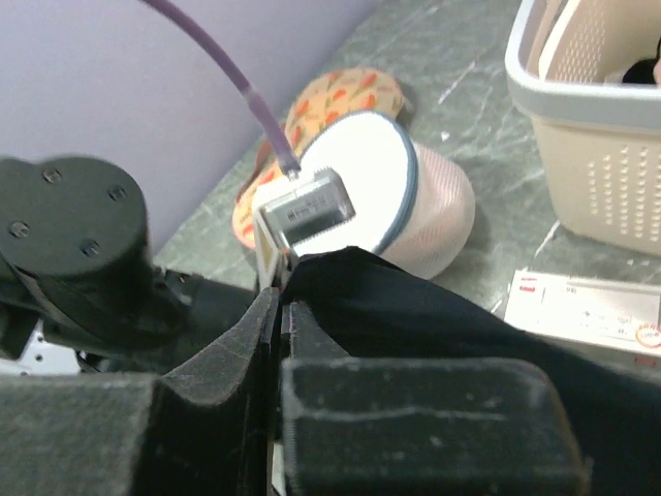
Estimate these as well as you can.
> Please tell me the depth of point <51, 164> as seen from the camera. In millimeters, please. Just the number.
176
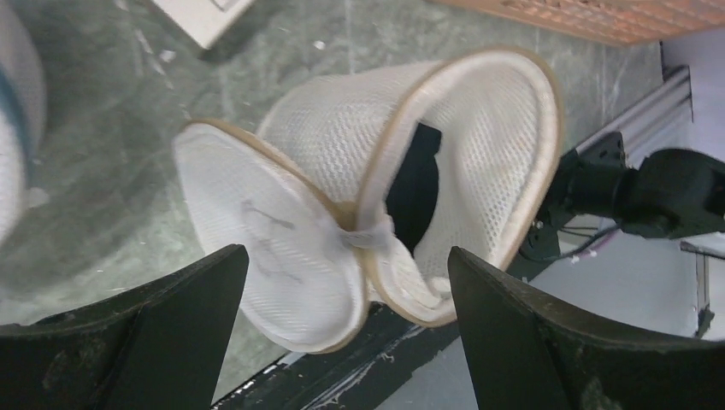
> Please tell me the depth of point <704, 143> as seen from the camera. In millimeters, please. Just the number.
582
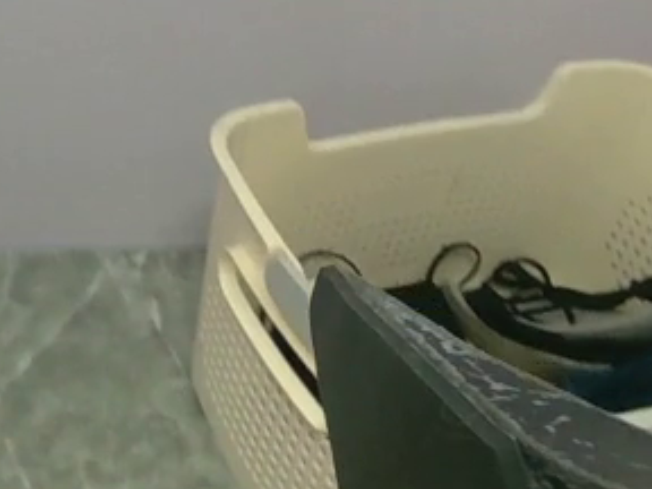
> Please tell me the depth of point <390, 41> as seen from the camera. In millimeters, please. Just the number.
724
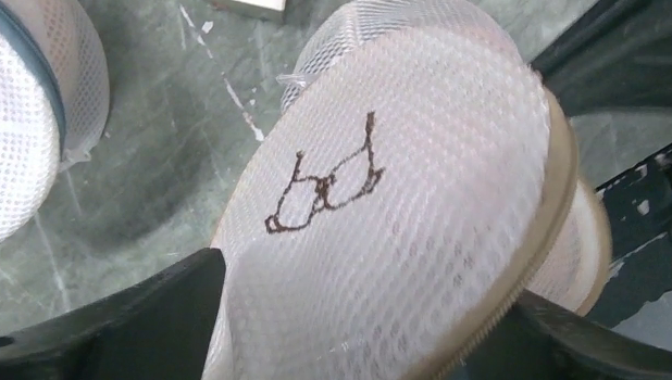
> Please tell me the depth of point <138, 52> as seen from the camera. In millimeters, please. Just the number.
338
